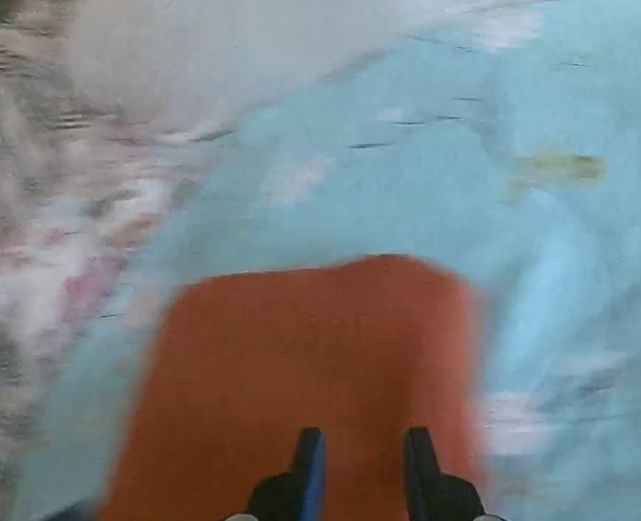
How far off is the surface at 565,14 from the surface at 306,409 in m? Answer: 0.378 m.
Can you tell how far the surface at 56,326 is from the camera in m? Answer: 0.569 m.
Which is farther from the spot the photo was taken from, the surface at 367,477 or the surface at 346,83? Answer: The surface at 346,83.
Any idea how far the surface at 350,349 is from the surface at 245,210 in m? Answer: 0.286 m.
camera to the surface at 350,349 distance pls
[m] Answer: 0.197 m.
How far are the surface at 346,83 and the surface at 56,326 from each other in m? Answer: 0.500 m.
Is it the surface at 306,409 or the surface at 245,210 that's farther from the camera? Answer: The surface at 245,210.
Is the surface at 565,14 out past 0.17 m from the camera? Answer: Yes.
